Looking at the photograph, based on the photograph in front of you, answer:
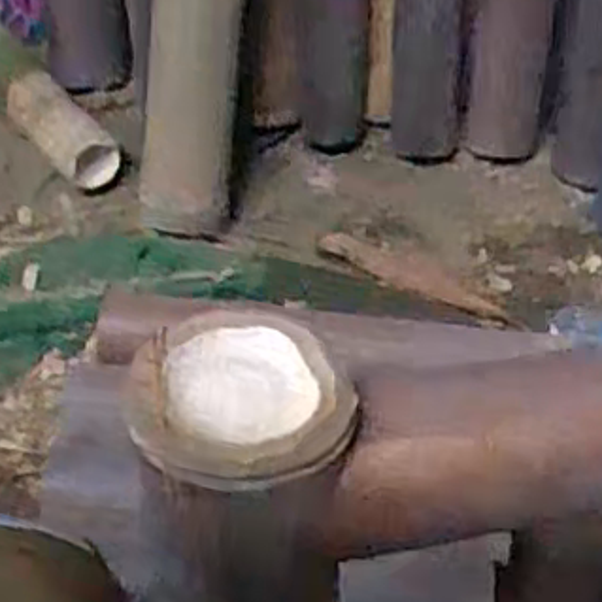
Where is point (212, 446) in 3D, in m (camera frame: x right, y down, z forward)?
(-0.026, 0.042, 0.323)

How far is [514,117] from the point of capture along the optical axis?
44.61 inches

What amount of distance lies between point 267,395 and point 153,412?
35 mm

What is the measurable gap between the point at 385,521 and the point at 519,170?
32.27 inches

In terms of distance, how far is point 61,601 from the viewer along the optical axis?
40.5cm

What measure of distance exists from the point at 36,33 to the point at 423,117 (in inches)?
17.76

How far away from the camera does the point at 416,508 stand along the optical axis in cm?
36.6

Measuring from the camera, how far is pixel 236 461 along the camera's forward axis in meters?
0.322

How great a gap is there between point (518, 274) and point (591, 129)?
0.557 ft

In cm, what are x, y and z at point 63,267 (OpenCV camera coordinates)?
(-21.6, -2.9, 104.3)

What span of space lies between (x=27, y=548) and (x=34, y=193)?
760mm

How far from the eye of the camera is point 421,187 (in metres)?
1.152

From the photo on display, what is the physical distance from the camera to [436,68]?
1.082 meters

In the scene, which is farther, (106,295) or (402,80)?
(402,80)

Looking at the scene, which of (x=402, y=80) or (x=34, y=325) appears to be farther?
(x=402, y=80)

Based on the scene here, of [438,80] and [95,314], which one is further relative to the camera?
[438,80]

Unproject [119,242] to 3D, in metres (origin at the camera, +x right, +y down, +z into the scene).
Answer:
(-0.166, -0.052, 1.051)

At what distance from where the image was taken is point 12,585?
1.302ft

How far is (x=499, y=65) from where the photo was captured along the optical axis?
1069 millimetres

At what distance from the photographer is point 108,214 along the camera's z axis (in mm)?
1085

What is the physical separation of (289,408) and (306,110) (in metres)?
0.879
